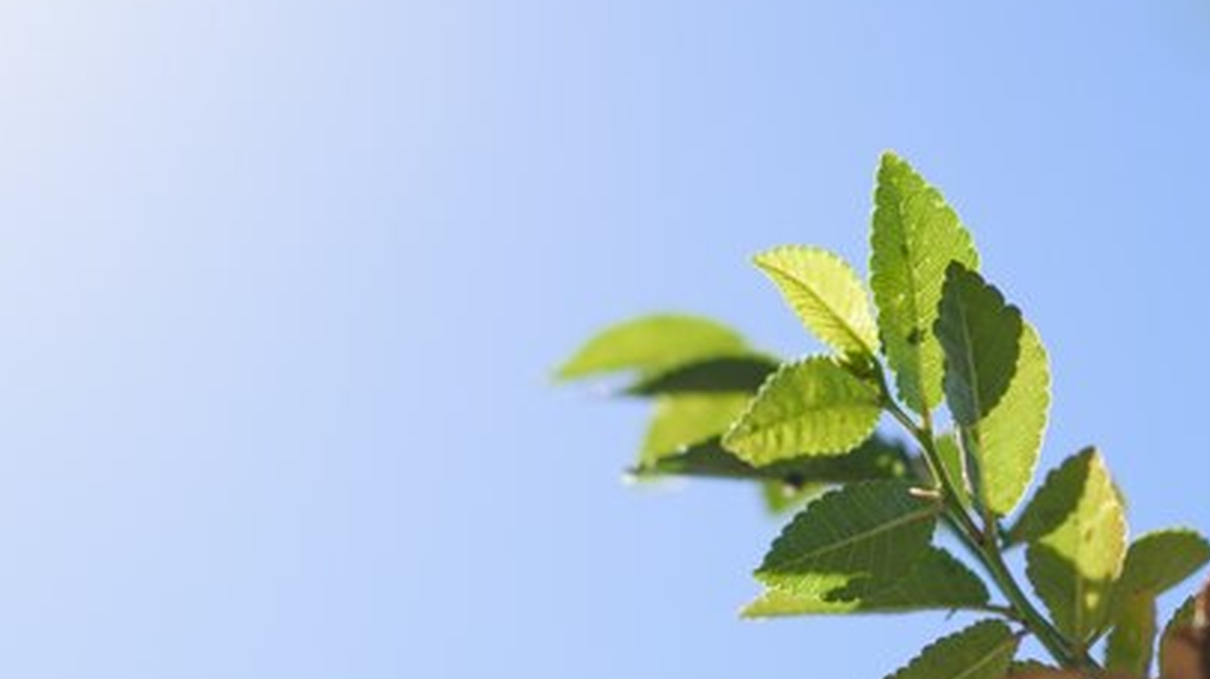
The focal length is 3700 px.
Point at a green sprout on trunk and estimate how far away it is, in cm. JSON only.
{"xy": [931, 495], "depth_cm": 45.3}
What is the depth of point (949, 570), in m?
0.454
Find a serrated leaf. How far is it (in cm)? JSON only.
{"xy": [785, 472], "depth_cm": 47.6}
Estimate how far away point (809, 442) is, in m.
0.466
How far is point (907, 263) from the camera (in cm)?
45.4
